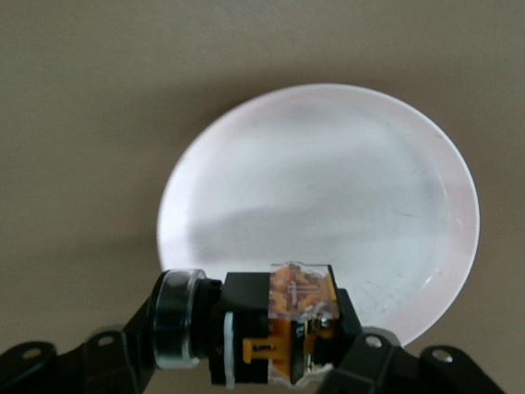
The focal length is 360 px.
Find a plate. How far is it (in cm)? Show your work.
Position in the image: (333, 174)
Endpoints: (184, 153), (476, 244)
Apparent size = sqrt((476 - 184)**2 + (244 - 153)**2) = 306 px
True size ~ 17.1 cm
Depth = focal length * true size / apparent size = 360 * 17.1 / 306 = 20.1 cm
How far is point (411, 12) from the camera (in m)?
0.185
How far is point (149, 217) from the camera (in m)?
0.218
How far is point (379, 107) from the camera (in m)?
0.187
